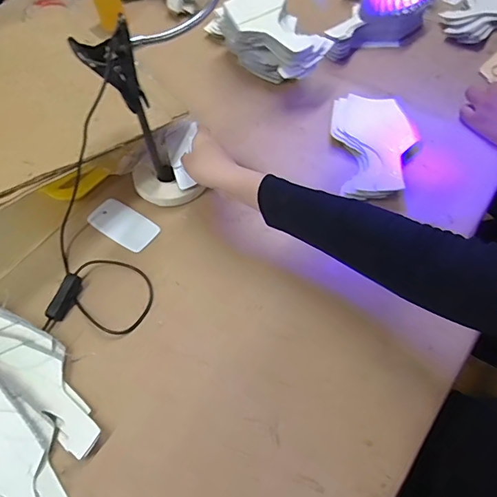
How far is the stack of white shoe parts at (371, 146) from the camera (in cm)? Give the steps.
Opposite edges: (374, 98), (374, 199)
Actual size: about 13.9 cm
Apparent size = 199 - 98 = 101 px
Focal length: about 440 px
Depth = focal length * actual size / apparent size = 440 * 13.9 / 101 = 60.6 cm
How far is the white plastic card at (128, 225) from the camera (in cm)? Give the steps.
Opposite edges: (95, 208), (150, 242)
Actual size: about 9.2 cm
Apparent size = sqrt((150 - 95)^2 + (242 - 208)^2) = 65 px
Depth = focal length * actual size / apparent size = 440 * 9.2 / 65 = 62.3 cm
